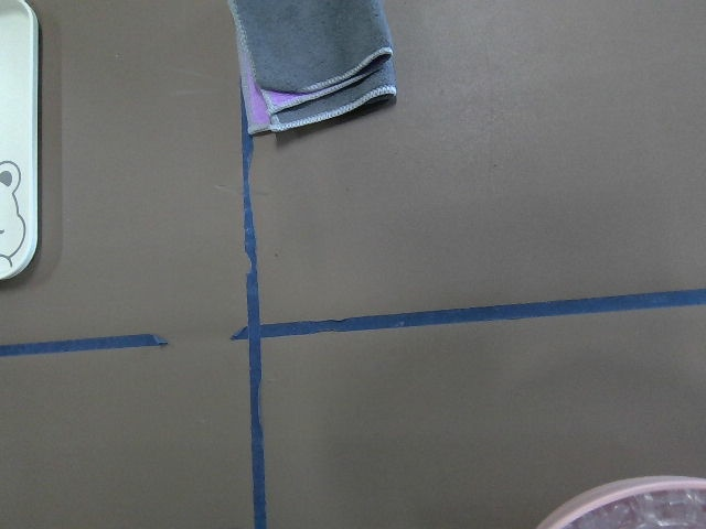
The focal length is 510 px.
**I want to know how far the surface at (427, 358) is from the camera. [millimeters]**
359 millimeters

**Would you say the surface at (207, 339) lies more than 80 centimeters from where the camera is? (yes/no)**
No

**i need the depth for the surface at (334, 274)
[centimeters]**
38.1 centimeters

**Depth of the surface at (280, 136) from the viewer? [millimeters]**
406 millimeters

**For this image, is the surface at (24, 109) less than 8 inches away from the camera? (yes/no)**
No

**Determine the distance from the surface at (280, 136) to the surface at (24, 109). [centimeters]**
25.4 centimeters

